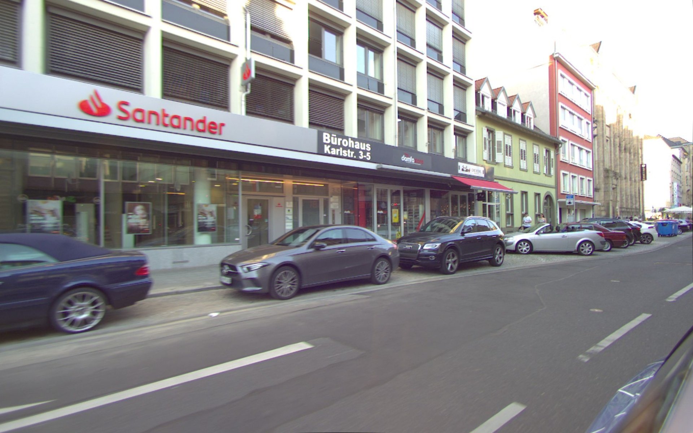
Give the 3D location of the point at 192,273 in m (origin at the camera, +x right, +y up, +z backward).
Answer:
(-3.93, -1.56, -9.44)

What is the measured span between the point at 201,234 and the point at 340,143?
5.76m

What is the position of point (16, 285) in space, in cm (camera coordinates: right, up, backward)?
(-420, -91, -463)

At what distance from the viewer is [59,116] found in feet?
26.2

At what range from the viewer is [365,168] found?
14910mm

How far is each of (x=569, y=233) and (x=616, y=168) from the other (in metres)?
36.3

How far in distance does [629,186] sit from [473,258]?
2194 inches

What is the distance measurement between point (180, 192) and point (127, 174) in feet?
8.57

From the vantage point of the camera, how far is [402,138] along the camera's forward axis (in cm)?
1839

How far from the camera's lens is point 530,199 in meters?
27.6

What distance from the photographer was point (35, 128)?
7.96 m

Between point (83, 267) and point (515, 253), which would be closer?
point (83, 267)

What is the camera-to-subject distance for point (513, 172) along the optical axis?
84.4 feet

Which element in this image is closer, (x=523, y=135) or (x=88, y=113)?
(x=88, y=113)

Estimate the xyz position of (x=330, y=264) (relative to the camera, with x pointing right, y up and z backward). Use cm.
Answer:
(-25, -109, -776)

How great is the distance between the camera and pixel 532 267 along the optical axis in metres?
11.4

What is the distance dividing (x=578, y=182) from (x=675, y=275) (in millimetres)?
30397

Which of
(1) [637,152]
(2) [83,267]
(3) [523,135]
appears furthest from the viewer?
(1) [637,152]

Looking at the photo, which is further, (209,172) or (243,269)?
(209,172)

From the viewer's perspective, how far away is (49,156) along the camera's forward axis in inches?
347

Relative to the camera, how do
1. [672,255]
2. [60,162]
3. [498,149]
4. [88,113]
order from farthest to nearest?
[498,149]
[672,255]
[60,162]
[88,113]

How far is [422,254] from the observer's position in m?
10.1

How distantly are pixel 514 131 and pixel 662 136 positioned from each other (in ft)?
238
